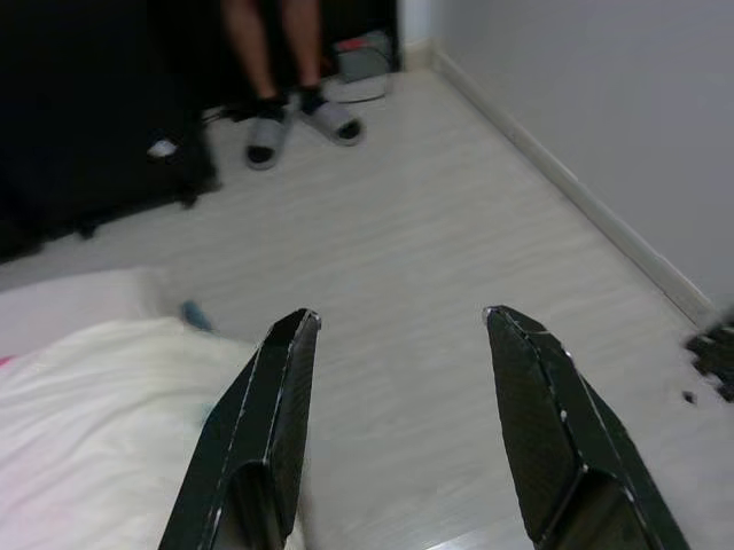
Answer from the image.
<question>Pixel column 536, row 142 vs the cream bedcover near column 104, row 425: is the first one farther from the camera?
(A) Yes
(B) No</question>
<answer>A</answer>
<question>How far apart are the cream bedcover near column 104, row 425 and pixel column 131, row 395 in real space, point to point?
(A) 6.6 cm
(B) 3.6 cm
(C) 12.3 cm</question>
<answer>B</answer>
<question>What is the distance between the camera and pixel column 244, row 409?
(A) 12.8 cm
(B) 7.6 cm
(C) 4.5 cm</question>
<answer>B</answer>
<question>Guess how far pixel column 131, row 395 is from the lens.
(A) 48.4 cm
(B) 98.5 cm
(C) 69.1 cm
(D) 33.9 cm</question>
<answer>A</answer>
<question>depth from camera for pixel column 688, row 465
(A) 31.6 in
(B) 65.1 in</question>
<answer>A</answer>
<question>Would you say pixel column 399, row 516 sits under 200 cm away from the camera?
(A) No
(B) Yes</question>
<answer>B</answer>
